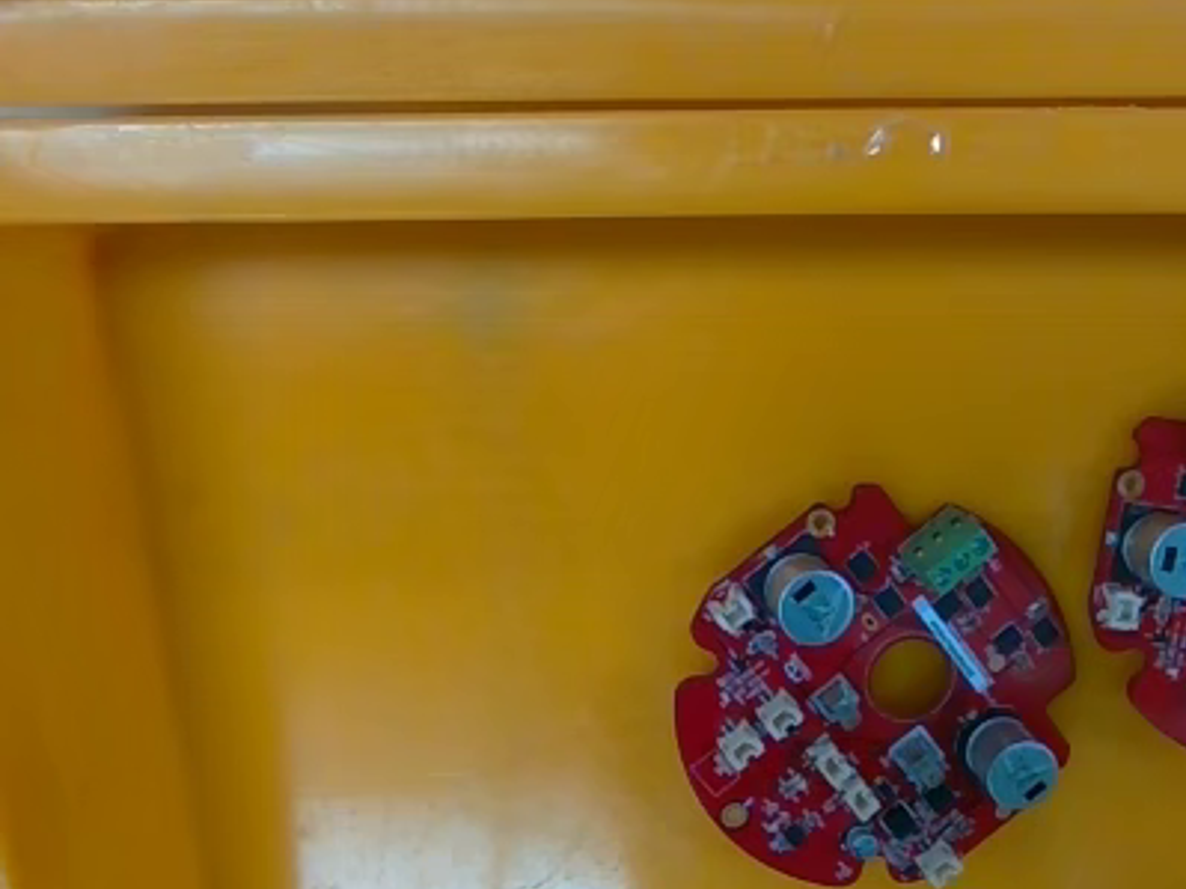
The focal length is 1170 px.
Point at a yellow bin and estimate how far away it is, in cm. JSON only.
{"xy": [399, 292], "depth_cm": 23.9}
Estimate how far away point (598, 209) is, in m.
0.175
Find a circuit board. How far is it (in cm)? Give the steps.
Pixel: (789, 735)
Edges: (723, 830), (1026, 563)
Span in pixels = √((1026 - 723)² + (830 - 563)²) = 404 px
Real span ≈ 9.0 cm
Depth = focal length · real span / span in pixels = 1170 · 9.0 / 404 = 26.1 cm
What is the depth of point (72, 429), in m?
0.229
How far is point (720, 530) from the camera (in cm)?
25.7
